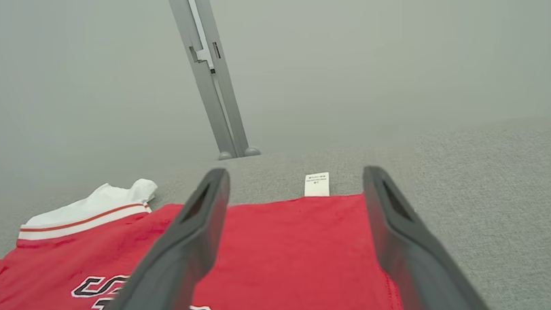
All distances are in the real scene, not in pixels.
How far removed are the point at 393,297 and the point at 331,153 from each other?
241 millimetres

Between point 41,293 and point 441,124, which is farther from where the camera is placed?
point 441,124

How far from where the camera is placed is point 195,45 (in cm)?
73.3

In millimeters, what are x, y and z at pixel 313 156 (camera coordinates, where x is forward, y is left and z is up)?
(454, -52, -1)

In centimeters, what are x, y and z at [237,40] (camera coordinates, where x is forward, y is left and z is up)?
(72.2, 8.2, 24.7)

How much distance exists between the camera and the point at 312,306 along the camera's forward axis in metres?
0.243

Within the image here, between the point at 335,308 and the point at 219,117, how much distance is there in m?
0.627

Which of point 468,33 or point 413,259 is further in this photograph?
point 468,33

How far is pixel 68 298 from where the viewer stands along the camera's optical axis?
0.300 meters

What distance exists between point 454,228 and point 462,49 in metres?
0.554

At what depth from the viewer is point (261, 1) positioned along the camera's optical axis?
68.1 cm

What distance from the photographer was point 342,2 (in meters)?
0.668

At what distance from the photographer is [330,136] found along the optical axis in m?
0.804

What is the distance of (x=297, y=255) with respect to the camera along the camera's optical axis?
0.287 meters

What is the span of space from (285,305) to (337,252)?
0.063 meters

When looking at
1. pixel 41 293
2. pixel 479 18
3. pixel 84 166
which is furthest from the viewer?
pixel 84 166

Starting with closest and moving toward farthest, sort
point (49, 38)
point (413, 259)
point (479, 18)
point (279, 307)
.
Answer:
point (413, 259) < point (279, 307) < point (479, 18) < point (49, 38)

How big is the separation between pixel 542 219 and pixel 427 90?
0.517 meters

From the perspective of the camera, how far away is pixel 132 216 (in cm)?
37.0

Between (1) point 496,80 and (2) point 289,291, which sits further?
(1) point 496,80

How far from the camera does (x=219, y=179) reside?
0.101m

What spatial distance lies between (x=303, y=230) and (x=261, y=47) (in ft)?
1.679

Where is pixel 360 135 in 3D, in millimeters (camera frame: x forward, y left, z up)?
(794, -202, 46)
